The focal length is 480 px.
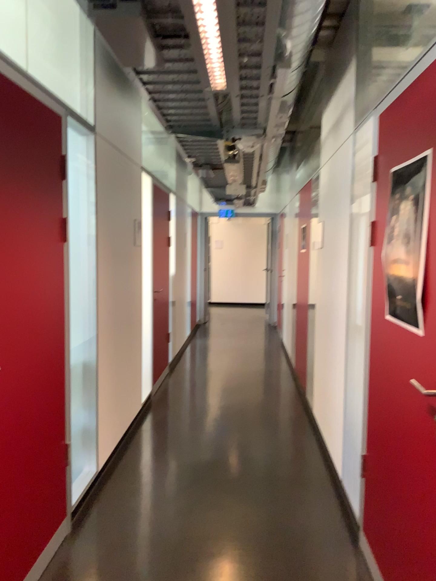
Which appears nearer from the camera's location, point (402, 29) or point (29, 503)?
point (29, 503)

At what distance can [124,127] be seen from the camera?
3.54 meters

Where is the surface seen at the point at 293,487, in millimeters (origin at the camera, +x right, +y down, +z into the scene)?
(456, 1228, 2984)

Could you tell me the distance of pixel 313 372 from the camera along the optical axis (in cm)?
432

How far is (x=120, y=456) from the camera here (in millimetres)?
3395

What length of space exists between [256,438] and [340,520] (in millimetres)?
1193

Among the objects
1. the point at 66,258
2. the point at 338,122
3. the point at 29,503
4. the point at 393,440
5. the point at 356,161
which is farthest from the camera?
the point at 338,122

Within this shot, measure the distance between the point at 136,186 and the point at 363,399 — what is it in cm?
249

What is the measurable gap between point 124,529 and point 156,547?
233mm

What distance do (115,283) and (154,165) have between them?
1.82 meters

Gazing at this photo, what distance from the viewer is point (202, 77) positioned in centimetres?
217

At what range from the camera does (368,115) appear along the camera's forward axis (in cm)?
261

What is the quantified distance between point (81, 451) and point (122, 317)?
1.10m

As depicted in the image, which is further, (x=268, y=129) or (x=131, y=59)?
(x=268, y=129)

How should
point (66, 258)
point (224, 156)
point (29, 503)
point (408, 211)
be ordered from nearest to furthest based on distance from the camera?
point (408, 211), point (29, 503), point (66, 258), point (224, 156)

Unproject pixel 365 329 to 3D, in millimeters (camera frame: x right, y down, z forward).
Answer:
(718, 197, 2371)

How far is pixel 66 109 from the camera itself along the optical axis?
94.8 inches

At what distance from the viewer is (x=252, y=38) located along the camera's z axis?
1.95 m

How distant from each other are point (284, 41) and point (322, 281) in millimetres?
1975

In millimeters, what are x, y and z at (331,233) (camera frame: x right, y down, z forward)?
(765, -374, 3289)

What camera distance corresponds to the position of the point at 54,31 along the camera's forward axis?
2799mm

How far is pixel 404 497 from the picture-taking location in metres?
1.76
